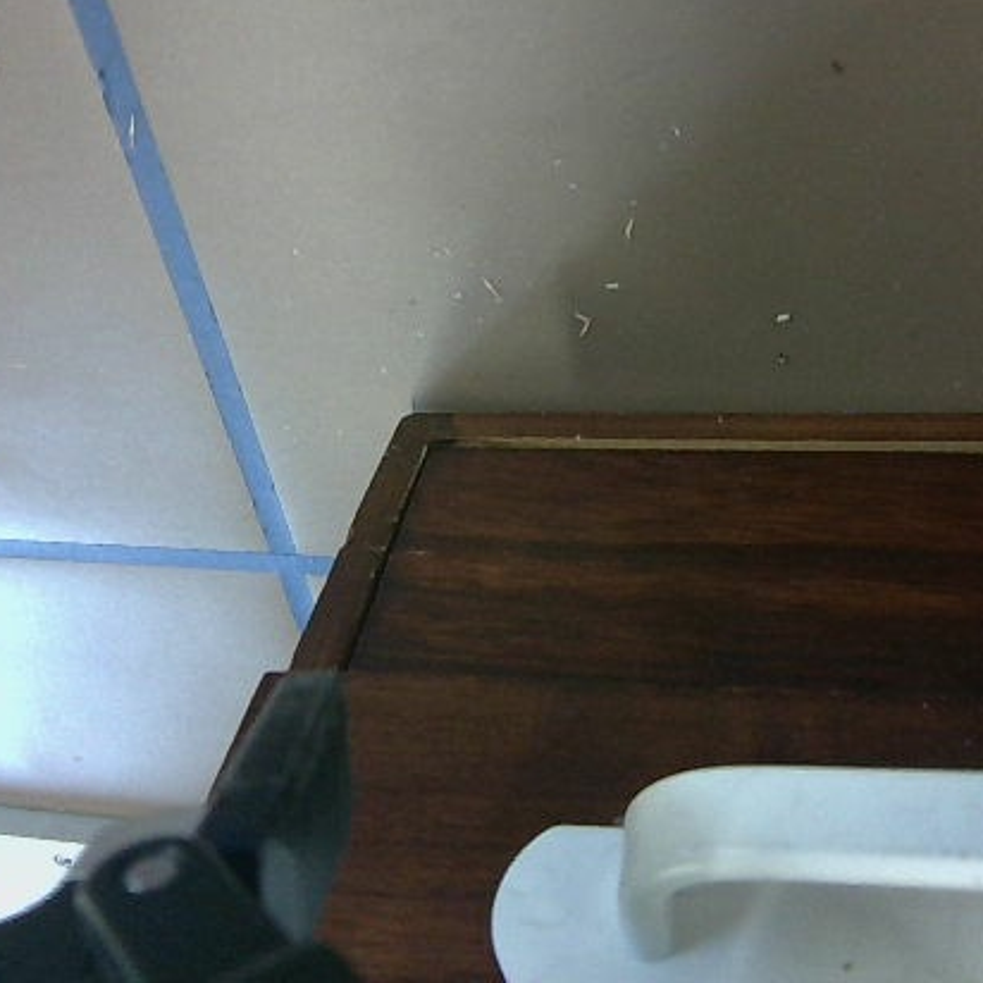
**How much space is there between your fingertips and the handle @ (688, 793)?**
about 1 inch

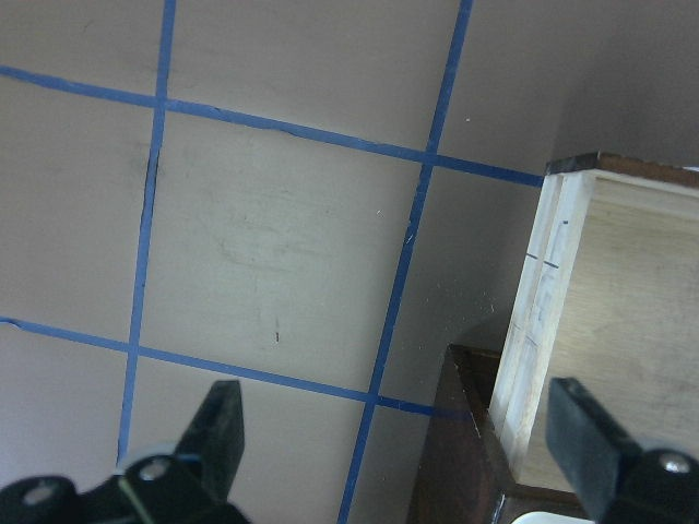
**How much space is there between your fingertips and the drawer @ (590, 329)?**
about 9 inches

